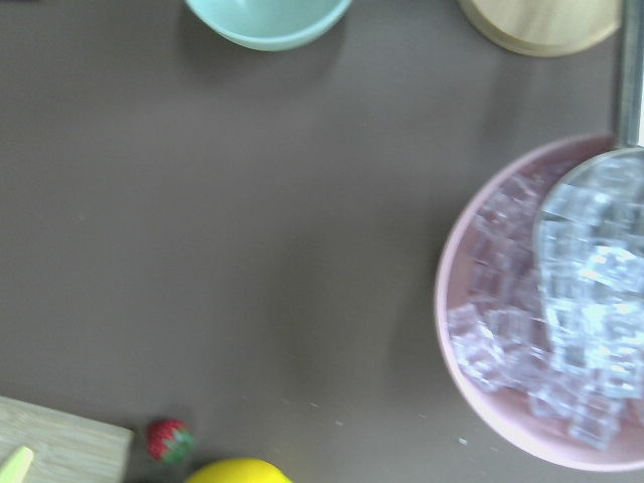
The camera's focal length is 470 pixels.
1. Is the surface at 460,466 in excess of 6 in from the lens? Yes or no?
yes
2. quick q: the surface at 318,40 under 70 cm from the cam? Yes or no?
yes
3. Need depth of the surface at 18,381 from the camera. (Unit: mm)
378 mm
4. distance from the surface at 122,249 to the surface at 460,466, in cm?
32.1 cm
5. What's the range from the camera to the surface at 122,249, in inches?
15.0 in
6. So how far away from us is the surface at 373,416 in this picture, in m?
0.366 m
